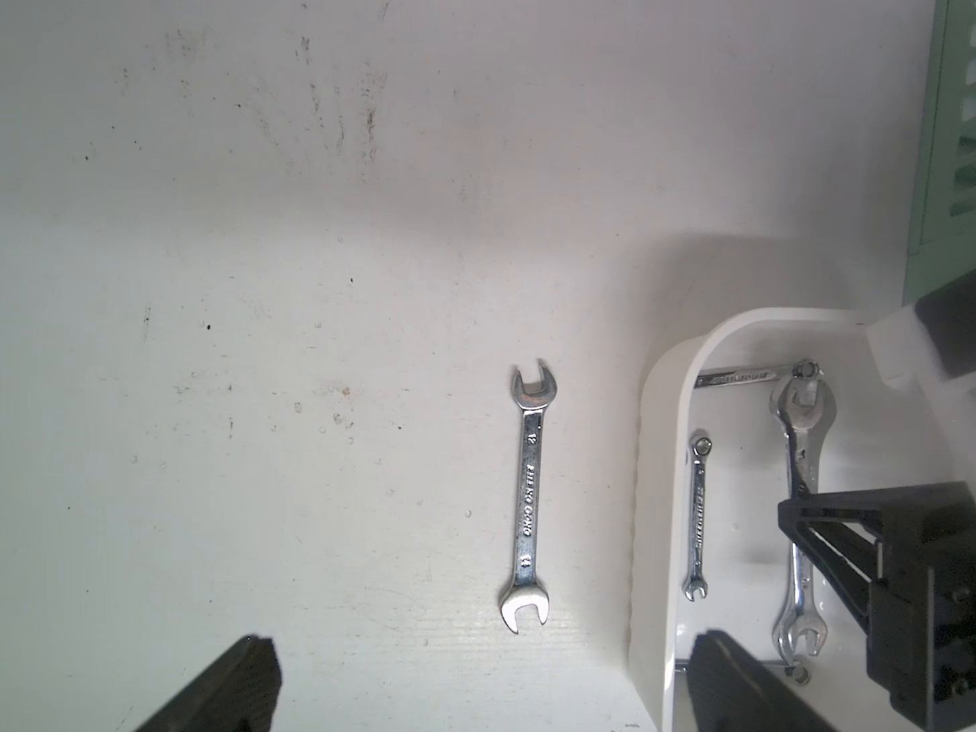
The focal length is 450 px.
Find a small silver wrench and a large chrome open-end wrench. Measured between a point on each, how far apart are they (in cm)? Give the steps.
Small silver wrench: pixel (693, 587), depth ~ 29.1 cm
Large chrome open-end wrench: pixel (523, 593), depth ~ 27.5 cm
Offset in the image plane ~ 11.1 cm
Depth offset = 29.1 - 27.5 = 1.6 cm
Total distance = sqrt(offset in the image plane**2 + depth offset**2) = sqrt(11.1**2 + 1.6**2) = 11.2 cm
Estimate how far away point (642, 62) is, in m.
0.272
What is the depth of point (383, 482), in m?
0.264
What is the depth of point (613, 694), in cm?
29.1
